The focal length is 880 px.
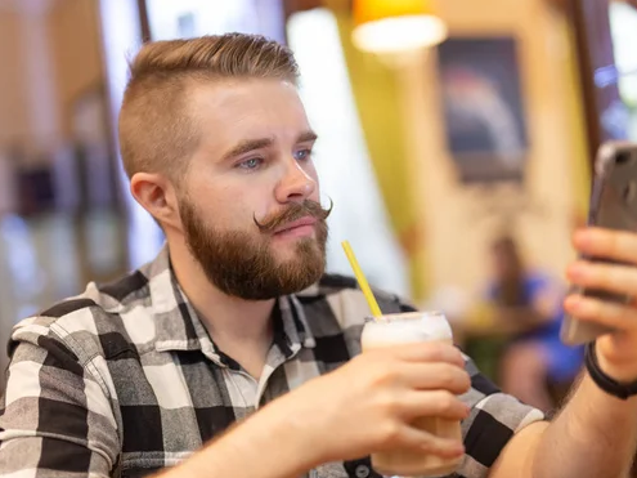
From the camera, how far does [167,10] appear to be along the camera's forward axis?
363 centimetres

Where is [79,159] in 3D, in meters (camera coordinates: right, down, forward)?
(-1.23, -0.41, 4.52)

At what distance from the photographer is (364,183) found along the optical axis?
549 cm

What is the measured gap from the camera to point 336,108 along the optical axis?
543cm

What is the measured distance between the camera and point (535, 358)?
4.80 meters

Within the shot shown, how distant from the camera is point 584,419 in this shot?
3.99 ft

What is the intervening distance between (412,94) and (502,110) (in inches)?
25.3

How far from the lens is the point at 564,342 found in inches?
39.9

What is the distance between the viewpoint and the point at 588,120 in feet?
6.12

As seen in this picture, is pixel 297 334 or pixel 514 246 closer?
pixel 297 334

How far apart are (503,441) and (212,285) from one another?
57 cm

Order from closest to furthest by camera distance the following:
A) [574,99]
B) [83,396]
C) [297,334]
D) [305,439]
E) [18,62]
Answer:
1. [305,439]
2. [83,396]
3. [297,334]
4. [18,62]
5. [574,99]

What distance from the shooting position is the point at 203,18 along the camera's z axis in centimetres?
378

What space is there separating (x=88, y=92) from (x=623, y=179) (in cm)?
381

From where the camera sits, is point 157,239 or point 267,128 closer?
point 267,128

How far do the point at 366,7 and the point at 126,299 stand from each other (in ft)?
9.40

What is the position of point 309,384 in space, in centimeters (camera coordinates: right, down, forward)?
(-1, 18, 108)

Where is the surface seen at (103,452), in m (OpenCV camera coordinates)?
(-0.31, 0.31, 1.28)

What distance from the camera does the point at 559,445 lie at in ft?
4.21

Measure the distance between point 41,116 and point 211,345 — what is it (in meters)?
3.54

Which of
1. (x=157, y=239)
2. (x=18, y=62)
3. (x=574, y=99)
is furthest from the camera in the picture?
(x=574, y=99)

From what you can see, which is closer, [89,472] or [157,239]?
[89,472]
